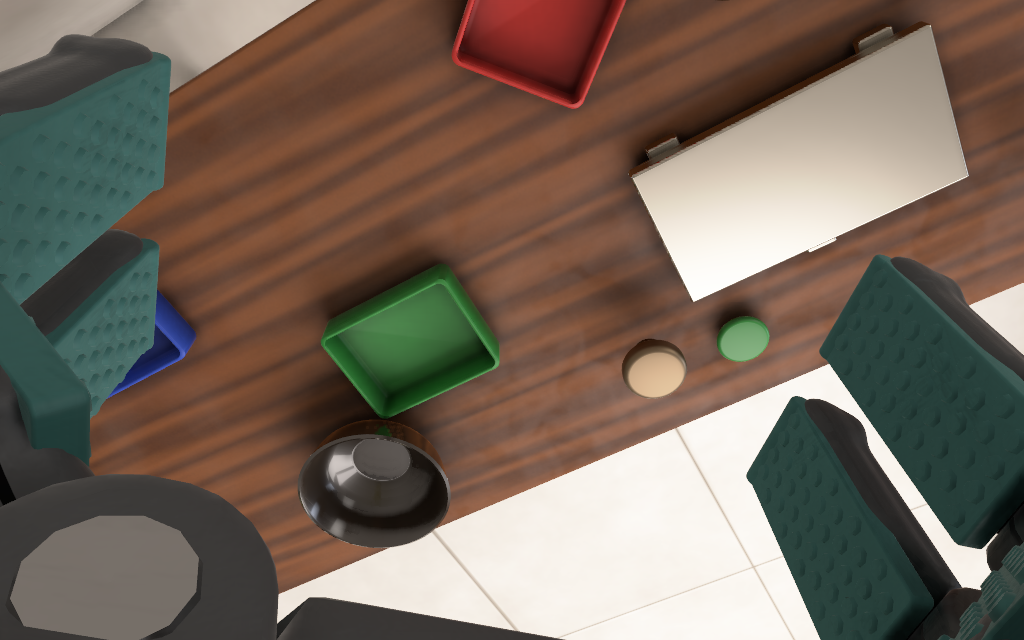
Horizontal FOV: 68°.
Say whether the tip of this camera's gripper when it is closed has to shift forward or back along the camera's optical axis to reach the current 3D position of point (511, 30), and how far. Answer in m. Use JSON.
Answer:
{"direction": "forward", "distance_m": 0.301}

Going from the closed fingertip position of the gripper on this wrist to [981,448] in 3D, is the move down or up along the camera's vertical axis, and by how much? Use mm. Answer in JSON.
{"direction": "down", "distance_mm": 20}

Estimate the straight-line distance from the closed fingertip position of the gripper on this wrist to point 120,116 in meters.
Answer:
0.062

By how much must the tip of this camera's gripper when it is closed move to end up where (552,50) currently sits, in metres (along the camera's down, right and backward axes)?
(-0.151, 0.024, -0.307)

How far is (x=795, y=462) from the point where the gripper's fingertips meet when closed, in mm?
59

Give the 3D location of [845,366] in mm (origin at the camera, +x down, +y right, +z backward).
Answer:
(8, 55, -126)

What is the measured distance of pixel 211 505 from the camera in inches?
1.68

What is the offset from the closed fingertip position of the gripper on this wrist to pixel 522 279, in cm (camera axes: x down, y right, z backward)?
(-2.4, 0.8, -38.5)

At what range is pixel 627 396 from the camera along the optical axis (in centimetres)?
56.5

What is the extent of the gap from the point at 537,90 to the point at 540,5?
4.7cm

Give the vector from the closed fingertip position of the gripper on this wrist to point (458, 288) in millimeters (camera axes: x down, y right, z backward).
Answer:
(-17, -34, -374)

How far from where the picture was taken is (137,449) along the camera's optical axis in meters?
0.584

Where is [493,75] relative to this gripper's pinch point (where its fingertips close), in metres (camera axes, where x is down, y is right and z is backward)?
(-0.131, -0.009, -0.291)

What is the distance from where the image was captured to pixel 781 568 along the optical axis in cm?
181.7

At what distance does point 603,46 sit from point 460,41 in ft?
0.254

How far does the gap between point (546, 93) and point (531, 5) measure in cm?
4.9

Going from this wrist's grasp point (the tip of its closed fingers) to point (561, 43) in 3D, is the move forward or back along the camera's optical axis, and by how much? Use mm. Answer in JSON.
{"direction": "forward", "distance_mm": 305}

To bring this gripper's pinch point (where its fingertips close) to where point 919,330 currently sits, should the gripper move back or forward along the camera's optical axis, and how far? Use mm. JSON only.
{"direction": "back", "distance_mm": 18}

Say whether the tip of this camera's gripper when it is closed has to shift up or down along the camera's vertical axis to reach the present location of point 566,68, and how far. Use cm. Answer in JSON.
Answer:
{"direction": "up", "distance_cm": 14.2}

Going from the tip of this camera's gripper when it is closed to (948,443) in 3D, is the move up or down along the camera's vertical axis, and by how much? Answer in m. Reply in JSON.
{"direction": "down", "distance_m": 0.020}
